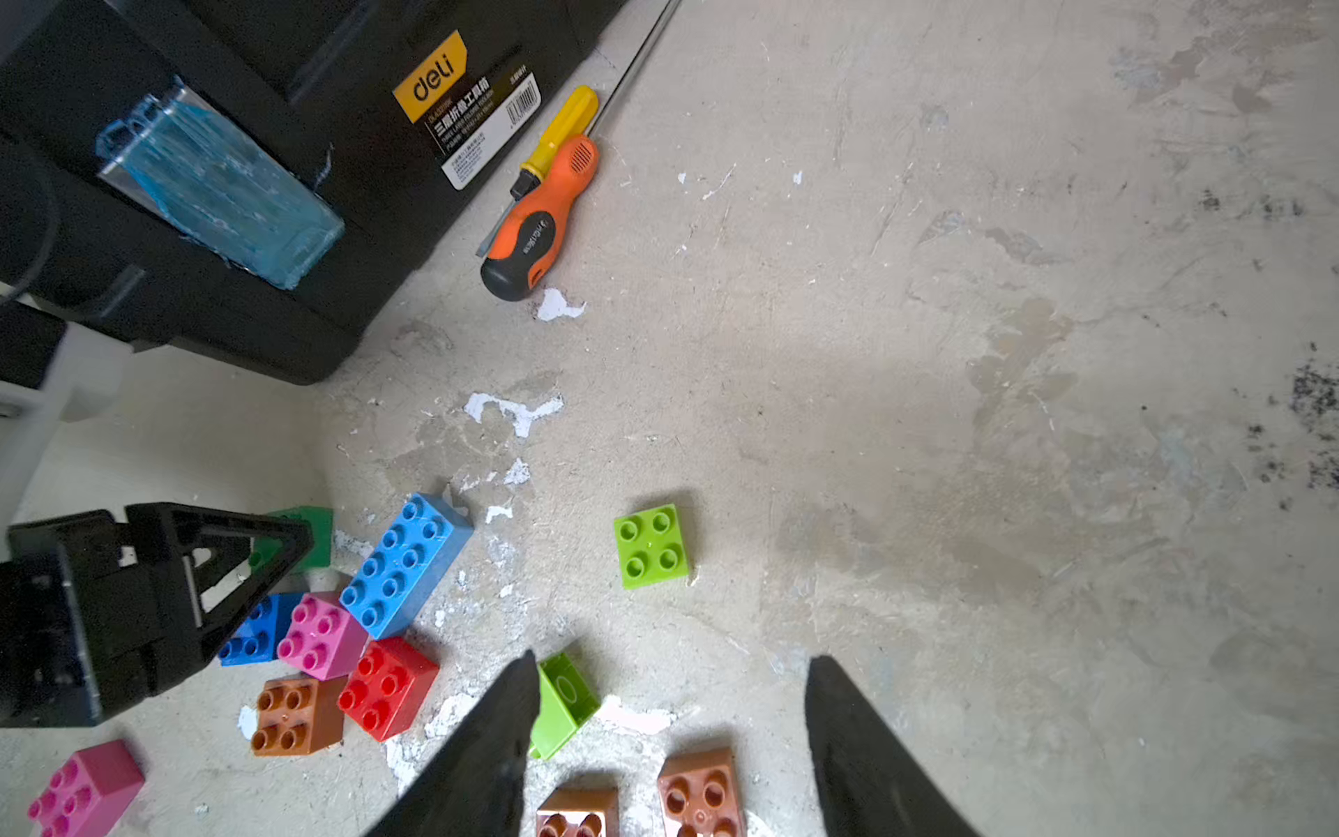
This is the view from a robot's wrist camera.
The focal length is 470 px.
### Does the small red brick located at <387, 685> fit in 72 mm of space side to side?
Yes.

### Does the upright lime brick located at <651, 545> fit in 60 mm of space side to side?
Yes.

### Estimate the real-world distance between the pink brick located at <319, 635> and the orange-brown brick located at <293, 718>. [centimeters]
3.7

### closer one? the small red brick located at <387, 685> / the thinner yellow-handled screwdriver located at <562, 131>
small red brick

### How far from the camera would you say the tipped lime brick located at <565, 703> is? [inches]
8.1

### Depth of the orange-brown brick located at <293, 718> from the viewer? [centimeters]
23.3

